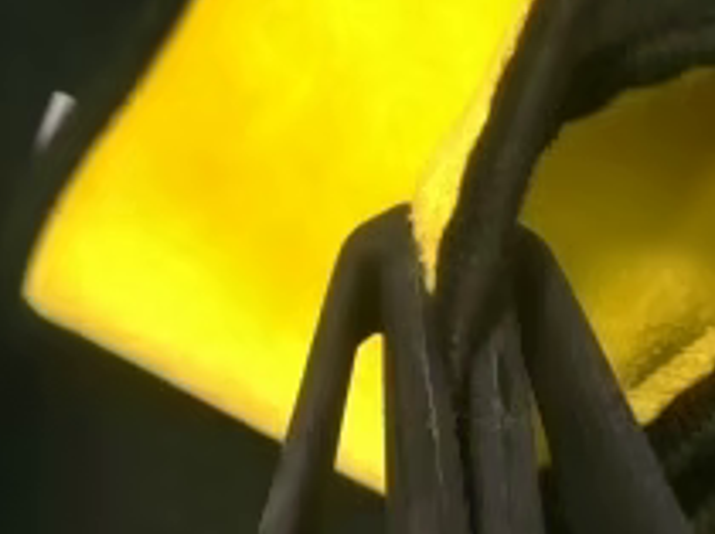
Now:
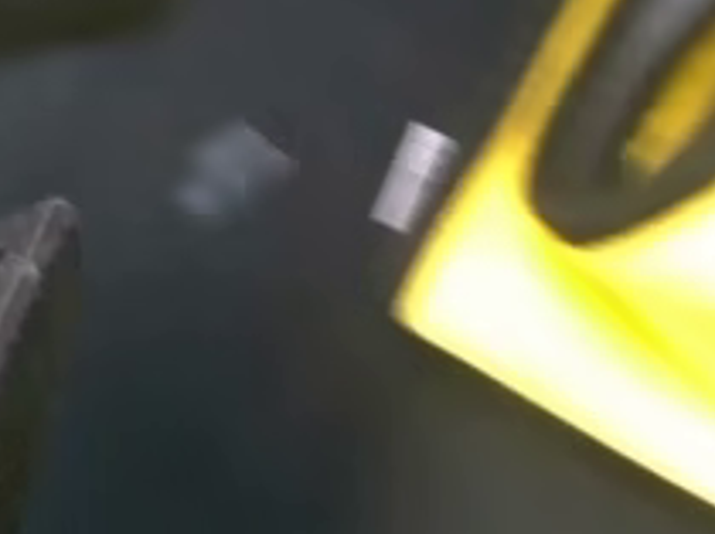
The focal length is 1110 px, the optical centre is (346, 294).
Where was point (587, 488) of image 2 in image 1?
[240, 468]
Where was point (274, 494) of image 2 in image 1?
out of view
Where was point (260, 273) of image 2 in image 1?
out of view
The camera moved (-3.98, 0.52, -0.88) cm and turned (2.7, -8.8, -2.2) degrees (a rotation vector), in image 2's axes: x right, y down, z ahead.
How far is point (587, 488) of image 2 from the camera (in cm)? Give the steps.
In image 1: (240, 468)
Lens distortion: small
With the camera's turn undone = (240, 468) rotated by (-2.7, 8.8, 2.2) degrees = (403, 520)
Disparity in x = 403 − 587 = -184 px
Pixels from centre = 403 − 346 = 57 px
Depth = (focal length × move right − pixels from centre × move ahead) ÷ disparity = (1110 × (-3.98) − 57 × (-0.88)) ÷ (-184) = (-4417.8 − (-50.16)) ÷ (-184) = -4367.64 ÷ (-184) = 23.7 cm
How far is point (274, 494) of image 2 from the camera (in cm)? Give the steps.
In image 1: out of view, so can't triangulate
Estimated depth ≈ 25.3 cm
